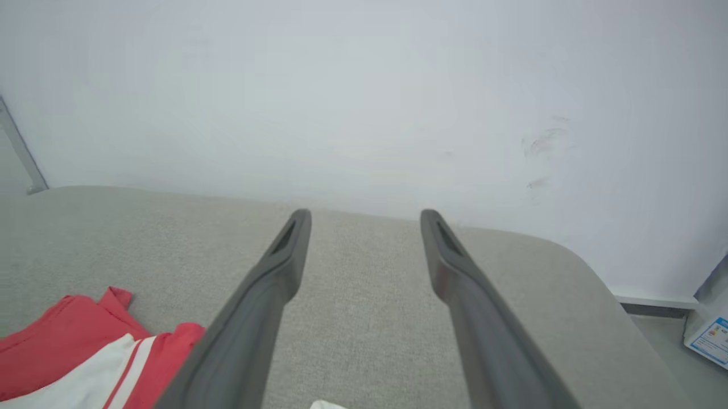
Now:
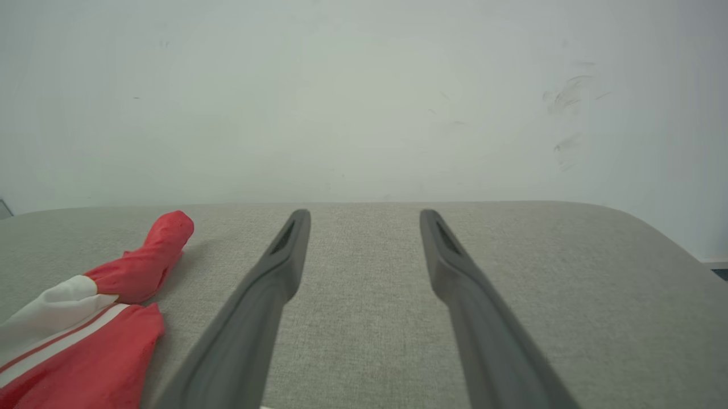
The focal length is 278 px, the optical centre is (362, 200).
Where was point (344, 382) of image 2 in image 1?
[323, 347]
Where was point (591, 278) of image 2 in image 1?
[515, 299]
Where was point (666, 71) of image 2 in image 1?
[631, 133]
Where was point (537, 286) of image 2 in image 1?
hidden
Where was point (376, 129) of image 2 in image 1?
[376, 150]
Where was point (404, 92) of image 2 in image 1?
[404, 123]
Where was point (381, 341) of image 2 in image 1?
[352, 324]
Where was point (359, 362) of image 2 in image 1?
[335, 335]
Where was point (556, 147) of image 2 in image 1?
[529, 185]
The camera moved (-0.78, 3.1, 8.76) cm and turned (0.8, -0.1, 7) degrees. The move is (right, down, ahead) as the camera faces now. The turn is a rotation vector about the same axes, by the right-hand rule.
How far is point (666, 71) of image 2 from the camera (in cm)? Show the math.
Match in image 1: (631, 133)
Lens distortion: too large to triangulate
Depth ≈ 45.2 cm
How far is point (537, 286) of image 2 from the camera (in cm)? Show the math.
Match in image 1: hidden, so can't triangulate
Depth ≈ 24.7 cm
